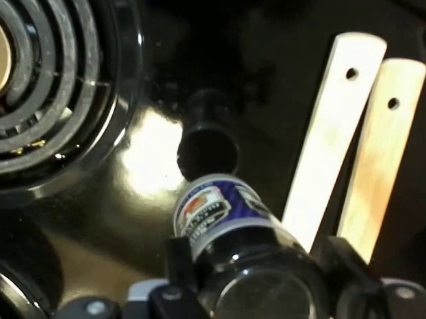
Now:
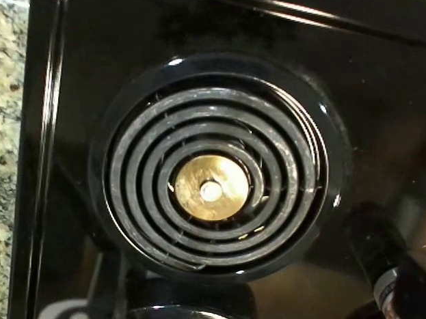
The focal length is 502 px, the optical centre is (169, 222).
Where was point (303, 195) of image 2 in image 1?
[82, 89]
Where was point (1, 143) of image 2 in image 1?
out of view
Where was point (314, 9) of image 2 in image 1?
out of view
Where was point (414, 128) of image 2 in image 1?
[232, 32]
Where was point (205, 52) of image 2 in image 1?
out of view
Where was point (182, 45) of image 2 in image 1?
out of view
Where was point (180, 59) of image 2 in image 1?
out of view
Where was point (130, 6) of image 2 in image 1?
out of view
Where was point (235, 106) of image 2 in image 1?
out of view
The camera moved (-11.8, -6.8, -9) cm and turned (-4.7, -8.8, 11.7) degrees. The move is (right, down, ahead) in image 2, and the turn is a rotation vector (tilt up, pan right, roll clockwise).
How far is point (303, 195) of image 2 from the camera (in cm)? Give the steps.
Same point in image 1: (82, 89)
Lens distortion: small
Corrected for the turn = (82, 89) rotated by (4.7, 8.8, -11.7) degrees = (129, 60)
Parallax in x = 129 - 303 = -174 px
Pixels from centre = 129 - 169 = -40 px
Depth = (focal length × move right - pixels from centre × move ahead) / parallax = (502 × (-11.8) - (-40) × (-9)) / (-174) = (-5923.6 - 360) / (-174) = -6283.6 / (-174) = 36.1 cm
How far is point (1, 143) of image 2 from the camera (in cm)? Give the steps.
Same point in image 1: out of view, so can't triangulate
Depth ≈ 42.6 cm
